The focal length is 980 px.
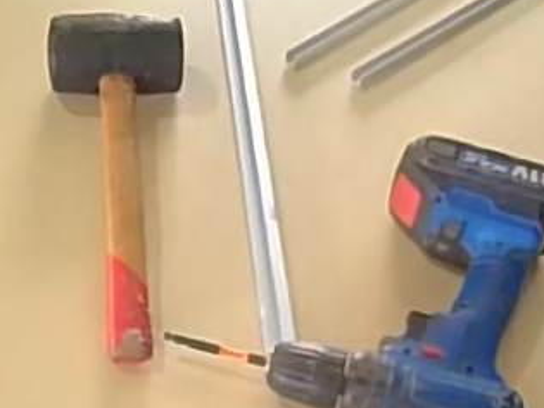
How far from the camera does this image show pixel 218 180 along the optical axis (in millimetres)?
775

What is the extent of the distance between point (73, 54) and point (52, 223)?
0.486ft

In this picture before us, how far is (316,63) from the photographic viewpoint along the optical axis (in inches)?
34.53

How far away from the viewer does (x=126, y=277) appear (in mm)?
662

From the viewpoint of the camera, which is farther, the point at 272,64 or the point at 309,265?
the point at 272,64

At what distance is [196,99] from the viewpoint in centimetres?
83.4

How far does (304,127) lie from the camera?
82.4 centimetres

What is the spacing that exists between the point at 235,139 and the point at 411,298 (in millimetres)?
196

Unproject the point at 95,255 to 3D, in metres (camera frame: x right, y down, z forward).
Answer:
(-0.125, 0.036, 0.688)

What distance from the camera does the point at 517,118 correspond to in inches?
33.56

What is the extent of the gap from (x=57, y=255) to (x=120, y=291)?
6.9 centimetres

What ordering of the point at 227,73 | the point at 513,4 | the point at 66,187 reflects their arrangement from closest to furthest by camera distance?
the point at 66,187 → the point at 227,73 → the point at 513,4

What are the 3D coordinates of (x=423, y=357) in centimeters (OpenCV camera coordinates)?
(9.6, 9.7, 63.3)

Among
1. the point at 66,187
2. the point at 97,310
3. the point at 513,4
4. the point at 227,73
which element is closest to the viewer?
the point at 97,310

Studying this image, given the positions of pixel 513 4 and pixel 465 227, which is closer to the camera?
pixel 465 227

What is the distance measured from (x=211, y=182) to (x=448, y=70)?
257mm

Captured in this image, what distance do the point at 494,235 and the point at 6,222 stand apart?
357 mm

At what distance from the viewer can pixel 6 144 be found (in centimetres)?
78.8

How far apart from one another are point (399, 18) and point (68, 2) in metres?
0.310

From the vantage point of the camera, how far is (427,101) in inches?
33.86

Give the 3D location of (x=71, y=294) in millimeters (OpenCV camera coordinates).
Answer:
(-139, 63, 671)

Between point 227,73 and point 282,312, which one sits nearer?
point 282,312

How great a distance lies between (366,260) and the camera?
0.739 metres
